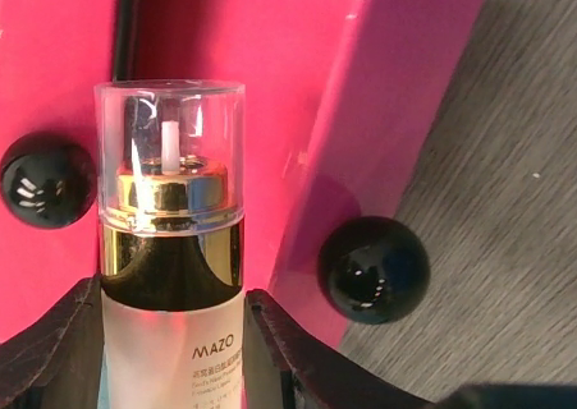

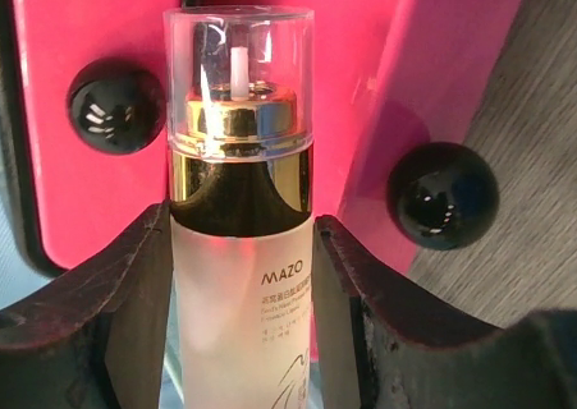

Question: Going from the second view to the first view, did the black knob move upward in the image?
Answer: no

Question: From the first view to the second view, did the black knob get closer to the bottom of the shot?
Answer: no

